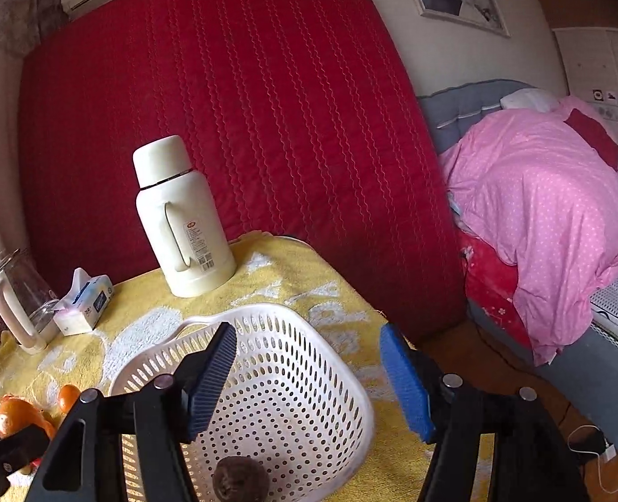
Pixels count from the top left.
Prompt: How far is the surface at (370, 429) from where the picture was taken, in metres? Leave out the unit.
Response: 0.109

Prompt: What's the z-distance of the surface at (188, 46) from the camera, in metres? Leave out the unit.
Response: 0.758

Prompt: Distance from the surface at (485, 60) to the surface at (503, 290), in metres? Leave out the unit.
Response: 1.642

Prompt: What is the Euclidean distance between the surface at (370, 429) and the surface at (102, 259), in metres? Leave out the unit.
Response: 1.064

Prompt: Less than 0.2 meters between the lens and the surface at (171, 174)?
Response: no

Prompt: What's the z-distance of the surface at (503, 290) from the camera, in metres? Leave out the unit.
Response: 0.830

